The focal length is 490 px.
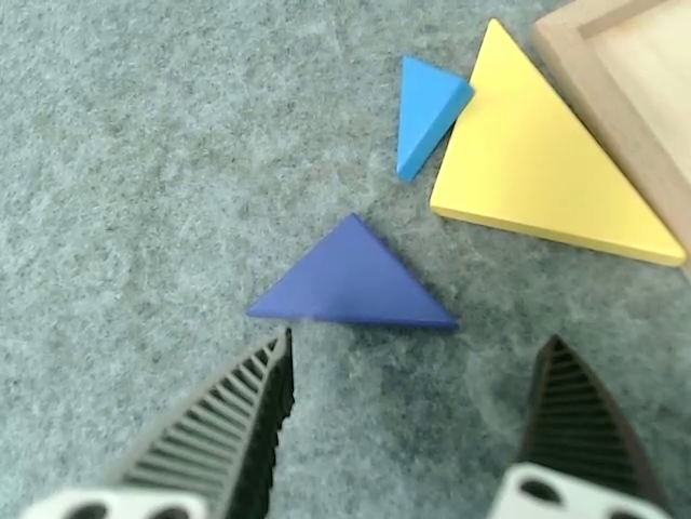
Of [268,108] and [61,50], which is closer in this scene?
[268,108]

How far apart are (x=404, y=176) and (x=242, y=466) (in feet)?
0.35

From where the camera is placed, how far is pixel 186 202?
0.19 metres

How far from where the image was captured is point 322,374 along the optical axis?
0.506 ft

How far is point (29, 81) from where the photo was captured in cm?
24.5

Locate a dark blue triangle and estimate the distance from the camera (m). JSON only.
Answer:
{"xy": [351, 288], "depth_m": 0.148}

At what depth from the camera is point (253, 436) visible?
0.09 metres

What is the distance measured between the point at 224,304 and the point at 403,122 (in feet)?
0.29

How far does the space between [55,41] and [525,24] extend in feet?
0.74

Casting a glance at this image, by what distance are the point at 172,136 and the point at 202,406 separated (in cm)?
13.8

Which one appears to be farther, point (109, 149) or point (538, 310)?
point (109, 149)

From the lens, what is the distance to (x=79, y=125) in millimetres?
223

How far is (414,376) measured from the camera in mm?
145

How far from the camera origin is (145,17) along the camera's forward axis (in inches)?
9.03

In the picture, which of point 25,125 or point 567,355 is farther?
point 25,125

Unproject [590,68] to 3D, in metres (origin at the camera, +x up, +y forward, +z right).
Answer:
(0.060, 0.149, 0.074)

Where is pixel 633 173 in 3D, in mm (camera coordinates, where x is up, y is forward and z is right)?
(26, 139, 81)

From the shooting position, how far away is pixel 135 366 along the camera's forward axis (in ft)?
0.58
